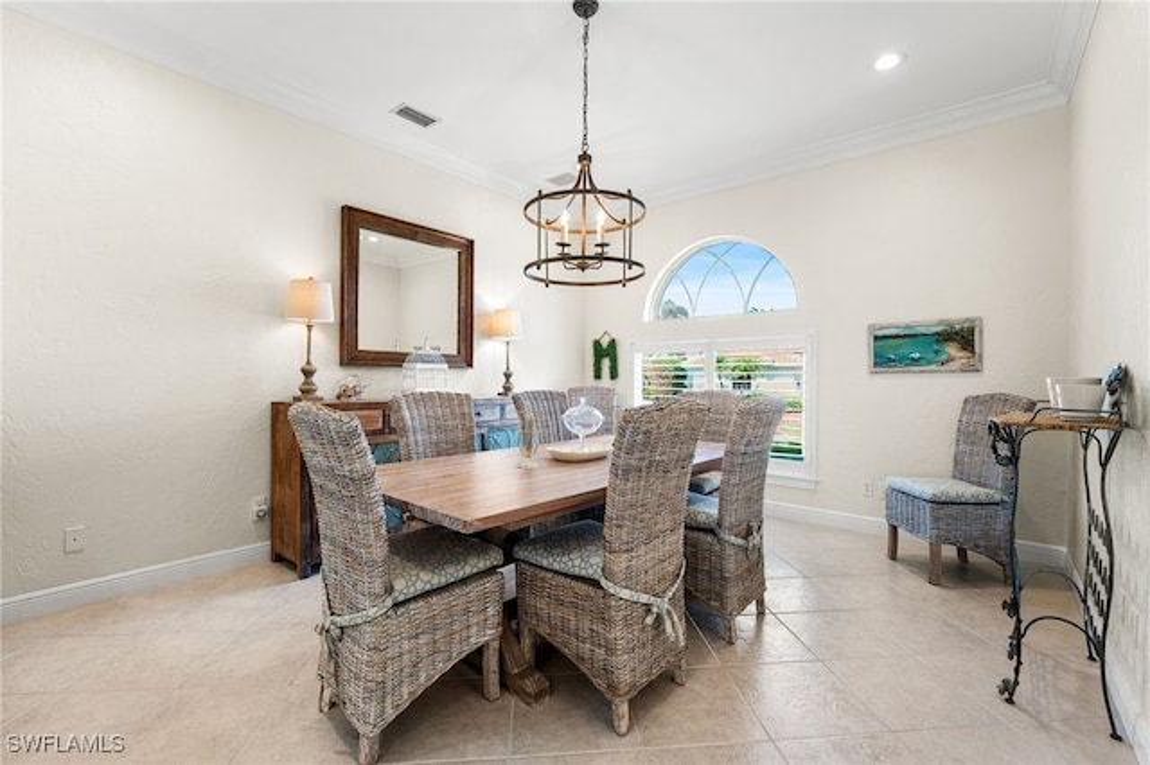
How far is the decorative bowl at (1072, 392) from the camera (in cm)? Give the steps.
Opposite edges: (1047, 393), (1106, 393)
True size ~ 20.9 cm
Size in the image = 1106 - 1047 = 59 px
Focal length ~ 500 px
Distance = focal length * true size / size in the image = 500 * 20.9 / 59 = 177.1 cm
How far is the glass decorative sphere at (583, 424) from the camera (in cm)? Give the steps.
Opposite edges: (570, 406), (595, 433)
True size ~ 19.0 cm
Size in the image = sqrt((595 - 570)**2 + (433 - 406)**2) = 37 px
Distance = focal length * true size / size in the image = 500 * 19.0 / 37 = 256.8 cm
